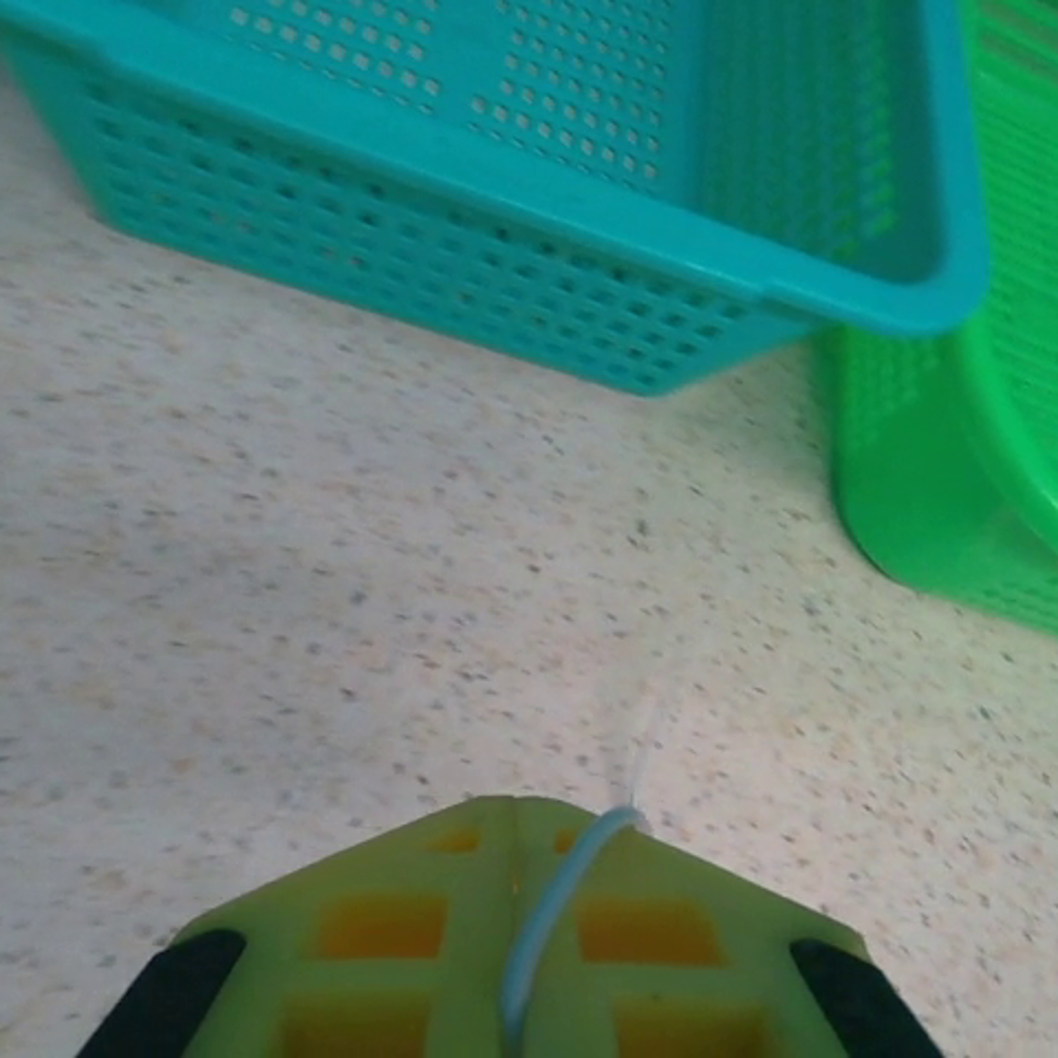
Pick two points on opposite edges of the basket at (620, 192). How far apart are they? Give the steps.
Real size ≈ 23.7 cm
Opposite edges: (91, 197), (977, 197)
Size in pixels = 977 − 91 = 886 px
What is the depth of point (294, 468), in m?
0.247
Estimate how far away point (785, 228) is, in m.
0.271
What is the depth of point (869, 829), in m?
0.259
